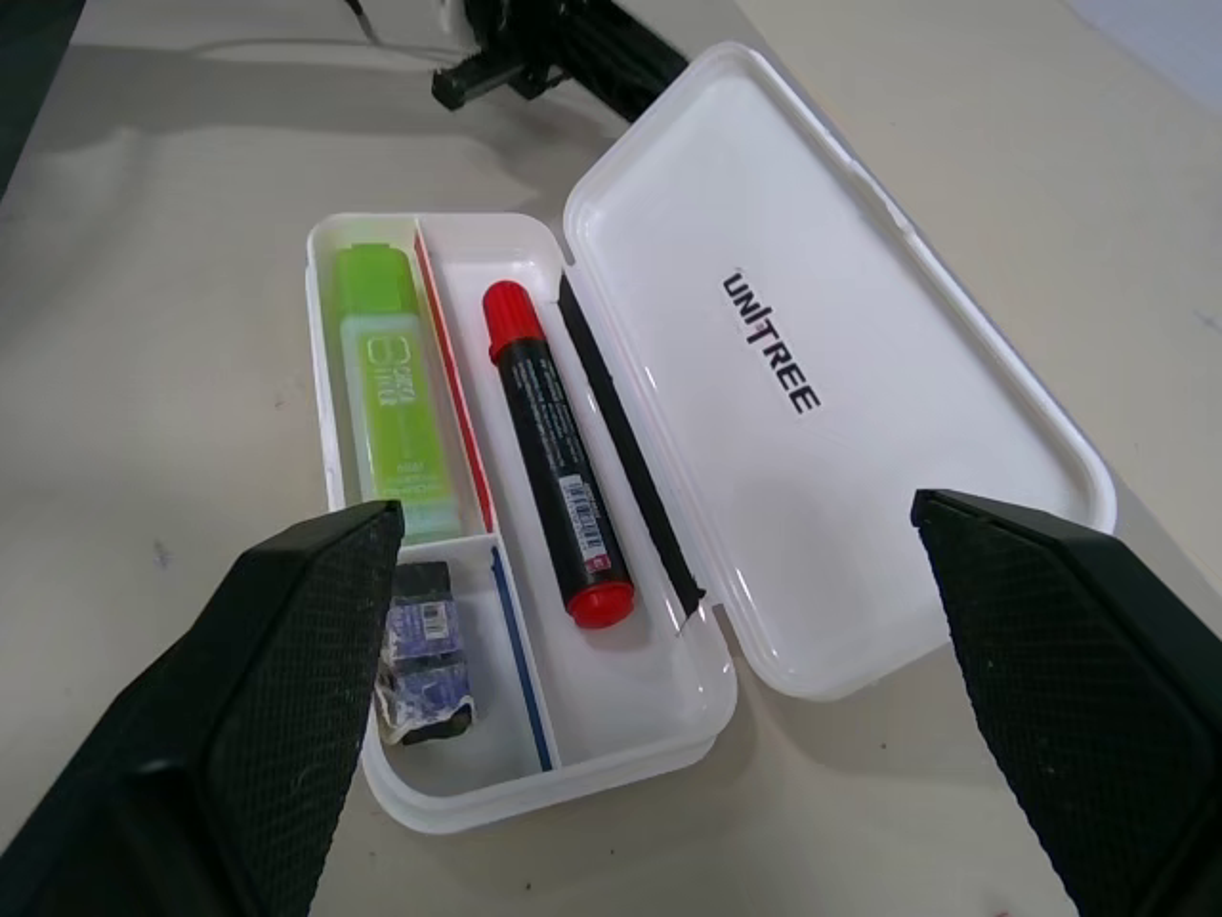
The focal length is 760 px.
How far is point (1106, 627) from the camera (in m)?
0.066
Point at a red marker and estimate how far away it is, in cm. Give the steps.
Location: (556, 459)
Edge pixels: (525, 465), (583, 445)
Span in pixels = √((583 - 525)² + (465 - 445)²) = 61 px
True span ≈ 1.8 cm
Distance = focal length × true span / span in pixels = 760 × 1.8 / 61 = 22.4 cm
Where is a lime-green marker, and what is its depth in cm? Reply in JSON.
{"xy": [392, 392], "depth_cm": 22.7}
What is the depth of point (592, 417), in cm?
24.8
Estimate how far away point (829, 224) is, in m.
0.223
